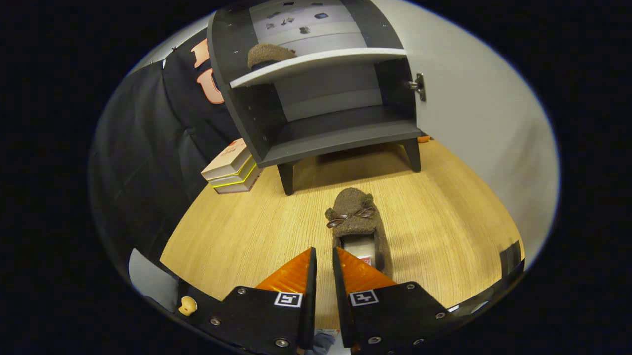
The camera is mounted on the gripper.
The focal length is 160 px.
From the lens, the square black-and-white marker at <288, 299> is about 2.3 inches away.
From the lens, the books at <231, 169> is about 15.7 inches away.
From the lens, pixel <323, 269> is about 7.8 inches away.
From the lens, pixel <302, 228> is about 10.9 inches away.
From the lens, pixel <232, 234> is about 12.2 inches away.
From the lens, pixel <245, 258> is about 9.7 inches away.
